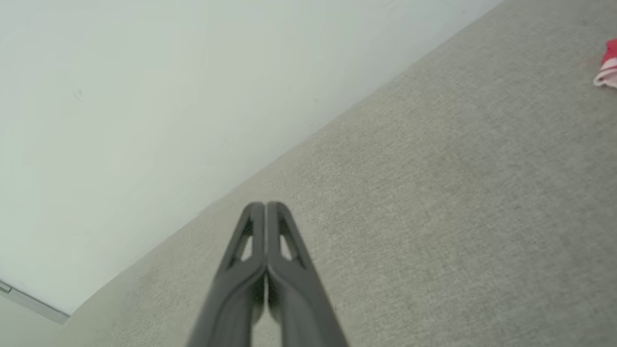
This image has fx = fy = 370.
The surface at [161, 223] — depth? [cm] About 77.4 cm
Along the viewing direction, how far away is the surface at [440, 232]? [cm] About 24.0 cm
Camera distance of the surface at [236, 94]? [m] About 0.627 m
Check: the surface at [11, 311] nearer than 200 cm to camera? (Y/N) Y
